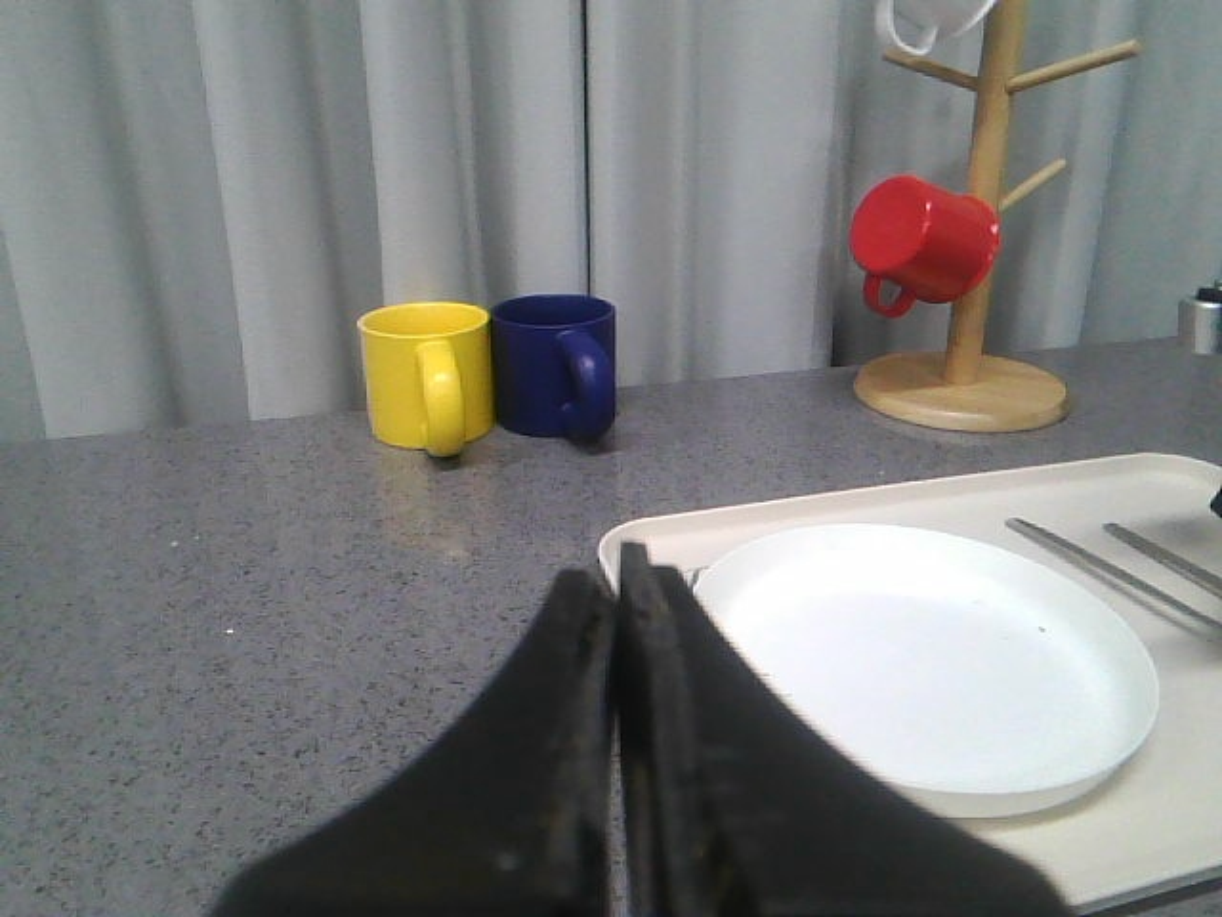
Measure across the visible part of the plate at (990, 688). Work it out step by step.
Physical size ≈ 18.1 cm
Edge pixels: (760, 539), (1114, 769)
Apparent size = √((1114 - 760)² + (769 - 539)²) = 422 px
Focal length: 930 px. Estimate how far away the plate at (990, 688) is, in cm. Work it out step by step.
Distance from the camera = focal length · physical size / apparent size = 930 · 18.1 / 422 = 39.9 cm
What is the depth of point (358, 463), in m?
0.61
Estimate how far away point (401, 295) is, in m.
0.68
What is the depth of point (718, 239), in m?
0.73
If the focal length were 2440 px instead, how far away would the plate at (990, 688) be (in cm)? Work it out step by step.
Distance from the camera = focal length · physical size / apparent size = 2440 · 18.1 / 422 = 104.7 cm
